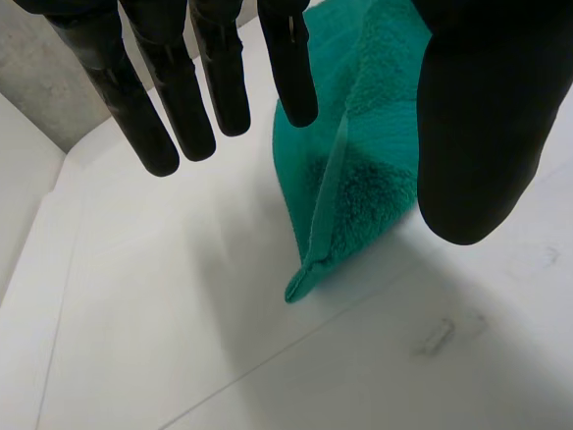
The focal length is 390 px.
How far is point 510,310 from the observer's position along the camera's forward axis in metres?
0.14

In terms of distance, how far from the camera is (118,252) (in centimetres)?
29.7

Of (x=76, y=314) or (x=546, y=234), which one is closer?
(x=546, y=234)

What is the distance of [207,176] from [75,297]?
134 mm

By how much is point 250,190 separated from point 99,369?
0.465 ft

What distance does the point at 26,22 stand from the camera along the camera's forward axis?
50.3cm

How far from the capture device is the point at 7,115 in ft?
1.72

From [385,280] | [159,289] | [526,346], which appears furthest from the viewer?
[159,289]

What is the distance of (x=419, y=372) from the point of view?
0.14m

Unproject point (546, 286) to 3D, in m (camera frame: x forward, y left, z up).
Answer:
(0.140, -0.094, -0.026)

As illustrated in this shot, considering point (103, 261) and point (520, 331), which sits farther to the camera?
point (103, 261)

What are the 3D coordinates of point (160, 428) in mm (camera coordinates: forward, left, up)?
(175, 57, -97)

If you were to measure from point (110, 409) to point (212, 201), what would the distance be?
0.468 ft

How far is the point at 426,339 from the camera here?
14.6 cm

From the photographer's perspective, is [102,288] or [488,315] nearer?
[488,315]

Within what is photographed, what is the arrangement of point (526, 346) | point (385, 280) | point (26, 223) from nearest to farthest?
point (526, 346)
point (385, 280)
point (26, 223)

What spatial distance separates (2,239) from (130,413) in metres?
0.32

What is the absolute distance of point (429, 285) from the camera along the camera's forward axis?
15.8cm

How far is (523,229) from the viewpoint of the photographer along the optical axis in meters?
0.16

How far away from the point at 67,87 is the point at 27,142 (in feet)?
0.33

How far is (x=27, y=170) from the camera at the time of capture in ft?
1.64

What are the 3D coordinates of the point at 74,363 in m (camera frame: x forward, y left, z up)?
(0.233, 0.130, -0.091)

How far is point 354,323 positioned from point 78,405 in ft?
0.53
